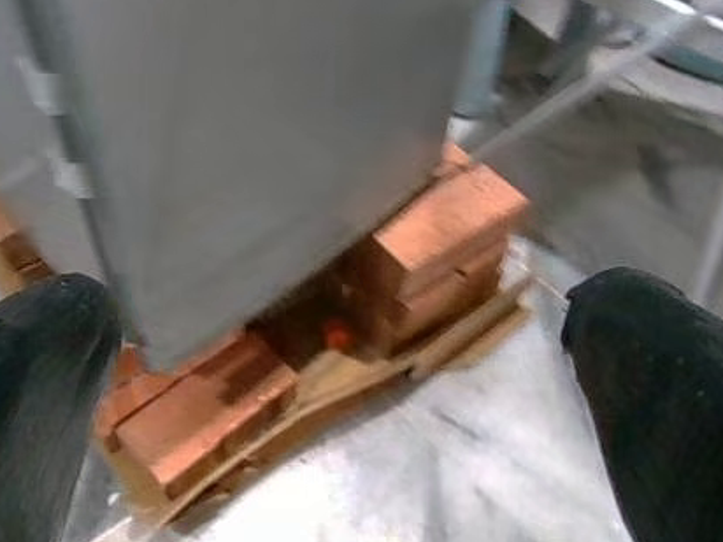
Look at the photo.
shallower of the spot at pixel (211, 286) and the spot at pixel (46, 295): The spot at pixel (46, 295)
farther from camera (the spot at pixel (207, 500) vs the spot at pixel (690, 370)): The spot at pixel (207, 500)
dist the spot at pixel (690, 370) to the spot at pixel (71, 169): 52cm
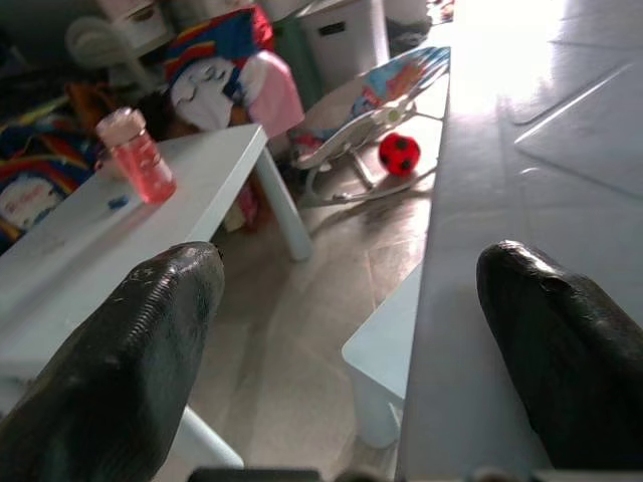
shallower of the spot at pixel (364, 115) and the spot at pixel (514, 44): The spot at pixel (514, 44)
farther from camera (the spot at pixel (67, 159) vs the spot at pixel (487, 176)): The spot at pixel (67, 159)
dist the spot at pixel (410, 115) to the spot at pixel (67, 159): 101cm
